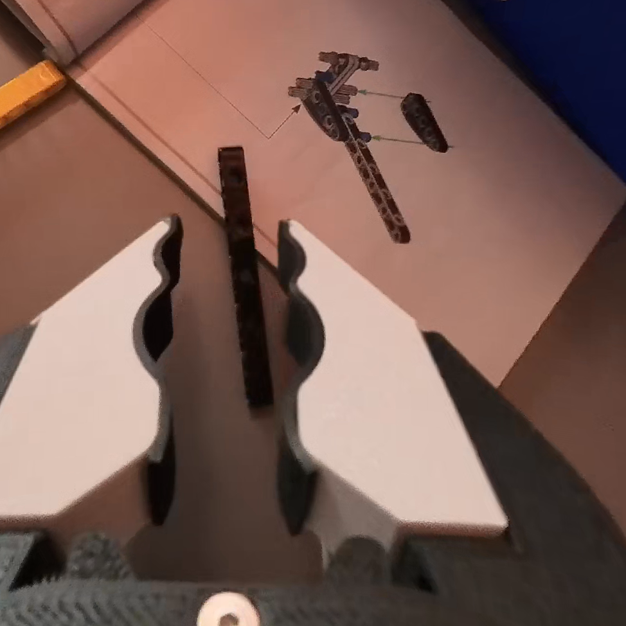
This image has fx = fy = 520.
Question: What's the distance from my viewpoint to the spot at pixel (414, 481) in millimeters?
Answer: 73 millimetres

Question: The long black beam at (244, 280) or the spot at pixel (344, 432), farther from camera?
Answer: The long black beam at (244, 280)

Question: Please compute the straight-line distance between the long black beam at (244, 280) and the spot at pixel (593, 252). Answer in millimeters.
Answer: 146 millimetres

Question: which is nearer, the spot at pixel (13, 43) or the spot at pixel (580, 623)
Answer: The spot at pixel (580, 623)

Question: From the camera's point of view, which is nearer: the spot at pixel (533, 79) or the spot at pixel (197, 67)?
Answer: The spot at pixel (197, 67)

Question: Checking: how far is the spot at pixel (593, 252) from my camera right now in millimeters?
Answer: 228 millimetres

Question: How far is the spot at pixel (13, 43) away from the spot at pixel (197, 67) in millimeters?
Answer: 62 millimetres

